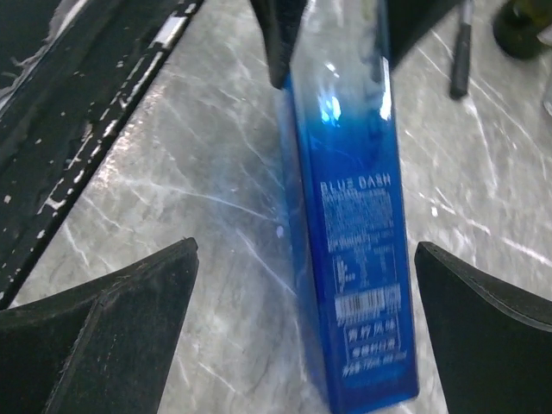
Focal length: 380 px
Does nudging the black tool handle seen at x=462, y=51 toward the right edge of the picture mean closing in on the bottle seen at x=342, y=181 sideways?

no

To approach the bottle seen at x=342, y=181 from the side facing the black tool handle, do I come in from the right or left, in the camera view?

right

